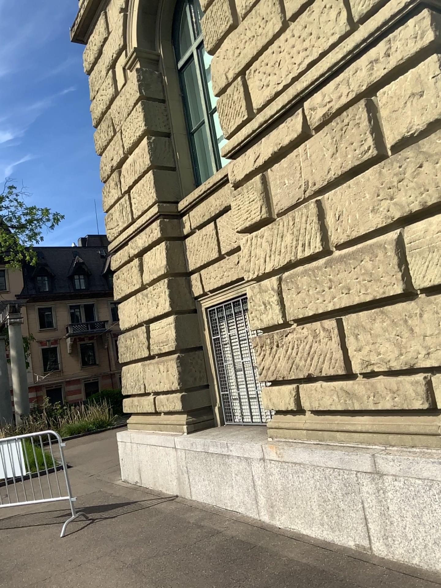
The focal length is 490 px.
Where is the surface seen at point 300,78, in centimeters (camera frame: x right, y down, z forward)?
(69, -176, 412)

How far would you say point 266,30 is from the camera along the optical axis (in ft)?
14.7

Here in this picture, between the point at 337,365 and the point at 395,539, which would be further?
the point at 337,365

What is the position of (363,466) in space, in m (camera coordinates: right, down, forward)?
(1.04, 1.29, 3.54)

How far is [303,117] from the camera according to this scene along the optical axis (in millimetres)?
4125

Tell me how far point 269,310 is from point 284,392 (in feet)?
2.52

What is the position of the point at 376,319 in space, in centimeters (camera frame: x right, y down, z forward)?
(114, 23, 355)

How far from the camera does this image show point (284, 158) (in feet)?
14.3

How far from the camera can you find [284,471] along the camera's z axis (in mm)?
4219

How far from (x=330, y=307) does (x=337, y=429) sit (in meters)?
0.98

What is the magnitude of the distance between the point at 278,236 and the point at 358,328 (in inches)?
48.0

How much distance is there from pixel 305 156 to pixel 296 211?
466 millimetres

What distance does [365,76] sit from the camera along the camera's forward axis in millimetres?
3572

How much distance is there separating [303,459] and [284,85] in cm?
321

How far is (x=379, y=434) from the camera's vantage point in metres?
3.57

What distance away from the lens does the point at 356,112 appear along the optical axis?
3.65 meters

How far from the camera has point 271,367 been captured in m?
4.56

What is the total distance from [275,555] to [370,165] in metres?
3.06

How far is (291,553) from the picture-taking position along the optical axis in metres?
3.81
